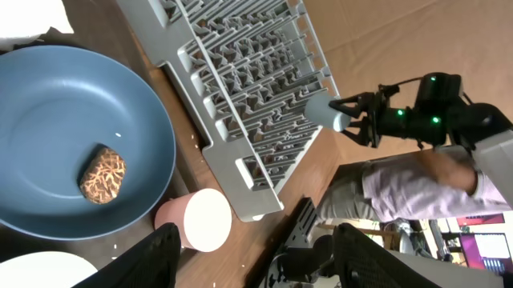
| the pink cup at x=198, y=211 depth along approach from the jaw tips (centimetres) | 17.5 |
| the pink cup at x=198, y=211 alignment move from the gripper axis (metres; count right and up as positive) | (-0.072, -0.139) |
